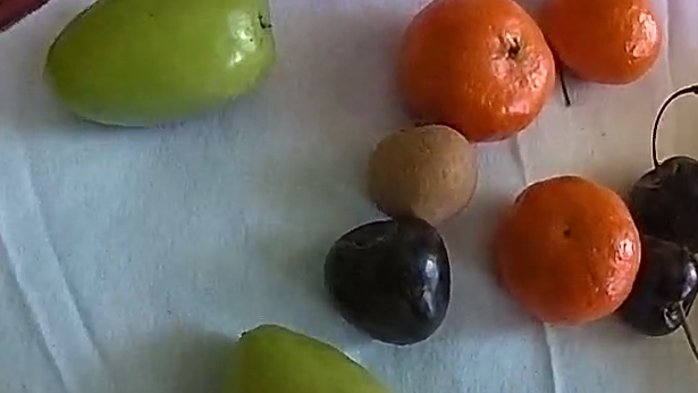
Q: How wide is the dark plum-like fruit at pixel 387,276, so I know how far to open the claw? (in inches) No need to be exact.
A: Probably around 1 in.
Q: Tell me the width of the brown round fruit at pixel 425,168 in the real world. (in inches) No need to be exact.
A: About 1 in.
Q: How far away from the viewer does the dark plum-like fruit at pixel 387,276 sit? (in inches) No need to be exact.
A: Somewhere near 6 in.
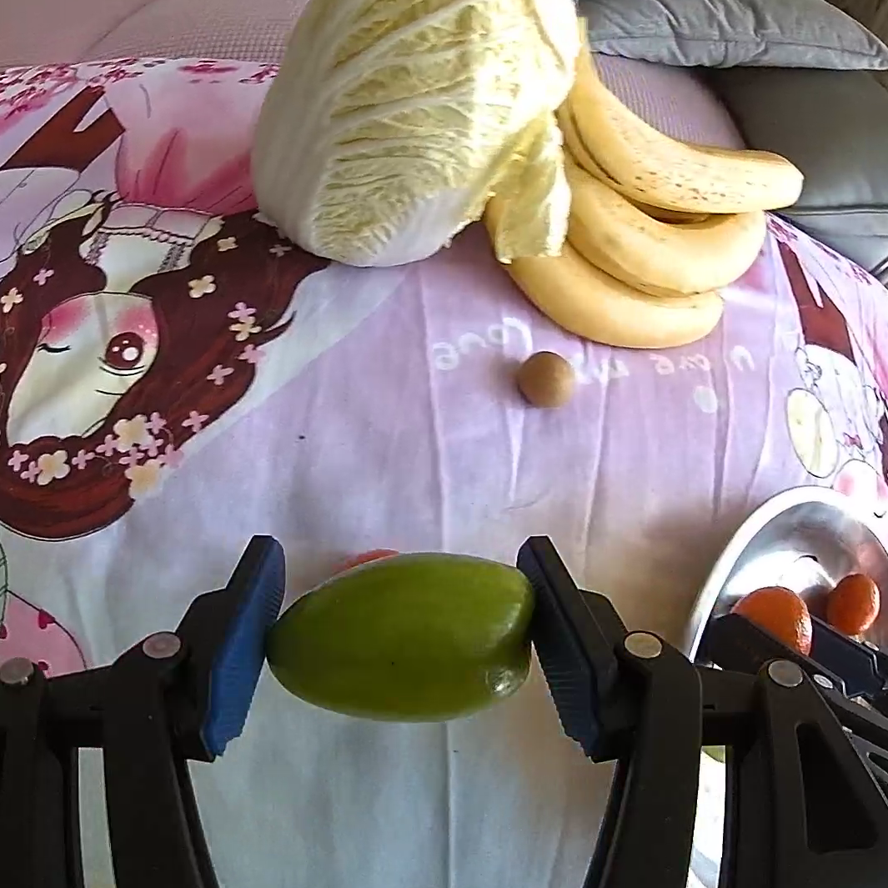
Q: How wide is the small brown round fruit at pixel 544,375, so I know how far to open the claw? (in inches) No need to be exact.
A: Probably around 1 in.
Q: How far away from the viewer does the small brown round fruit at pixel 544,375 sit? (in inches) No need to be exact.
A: Somewhere near 9 in.
